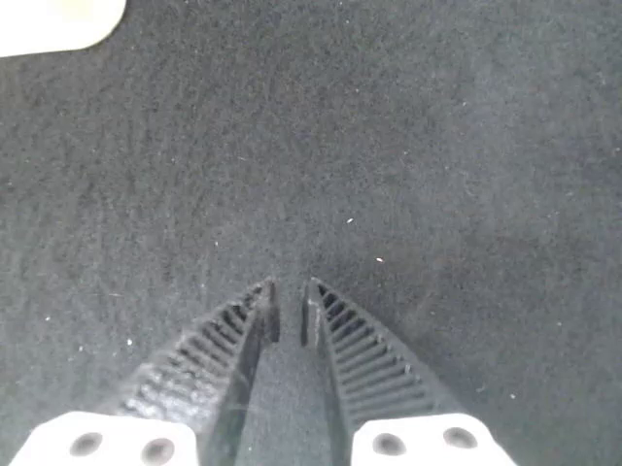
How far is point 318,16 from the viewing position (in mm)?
144

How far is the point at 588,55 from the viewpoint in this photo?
5.23 inches

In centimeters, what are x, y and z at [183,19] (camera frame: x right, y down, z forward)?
(-4.1, -7.0, 15.0)

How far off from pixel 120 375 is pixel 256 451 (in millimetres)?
50

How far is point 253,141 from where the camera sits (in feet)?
0.47

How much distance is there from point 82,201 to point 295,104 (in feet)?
0.26

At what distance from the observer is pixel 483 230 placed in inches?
5.23

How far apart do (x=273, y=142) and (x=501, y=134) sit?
7.0 cm

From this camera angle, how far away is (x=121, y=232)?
148 mm

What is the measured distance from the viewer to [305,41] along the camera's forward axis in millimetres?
144

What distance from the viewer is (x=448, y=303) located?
0.13 m

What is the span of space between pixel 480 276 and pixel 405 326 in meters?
0.03

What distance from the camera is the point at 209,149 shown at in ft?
0.48

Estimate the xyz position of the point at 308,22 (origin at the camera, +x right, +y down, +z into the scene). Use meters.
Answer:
(0.001, -0.067, 0.144)

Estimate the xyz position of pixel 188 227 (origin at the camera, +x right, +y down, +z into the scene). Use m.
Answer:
(-0.038, 0.000, 0.145)

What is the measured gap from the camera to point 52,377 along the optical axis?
145 millimetres

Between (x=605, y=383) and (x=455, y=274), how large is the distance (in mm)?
51

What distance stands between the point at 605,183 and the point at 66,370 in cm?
17.7
